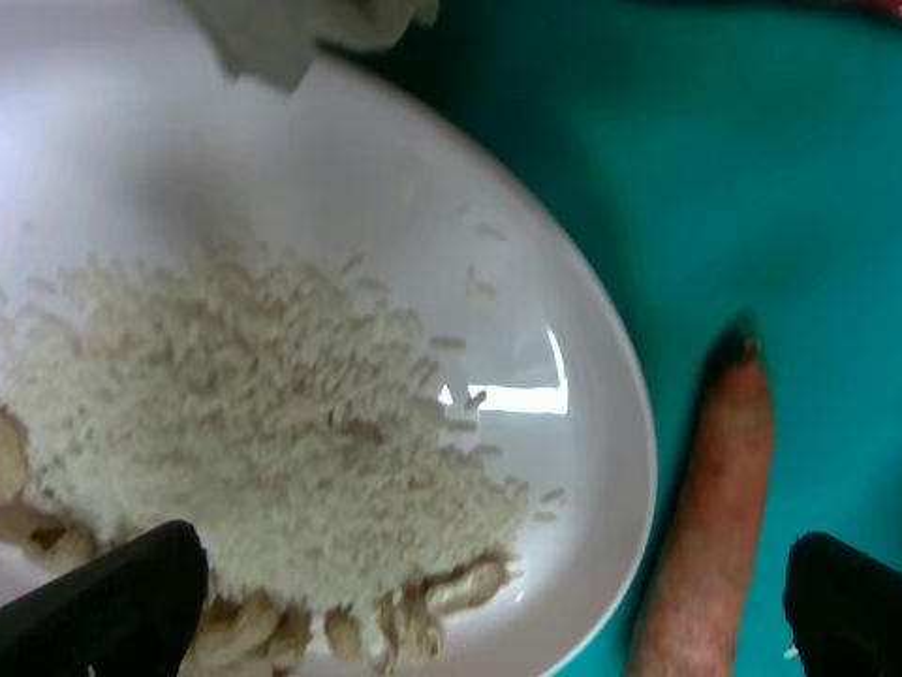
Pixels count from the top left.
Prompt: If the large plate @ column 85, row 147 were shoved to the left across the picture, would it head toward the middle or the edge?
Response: the edge

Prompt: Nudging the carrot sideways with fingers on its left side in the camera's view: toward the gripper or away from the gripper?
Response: away from the gripper

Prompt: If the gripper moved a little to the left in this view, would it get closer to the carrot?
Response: no

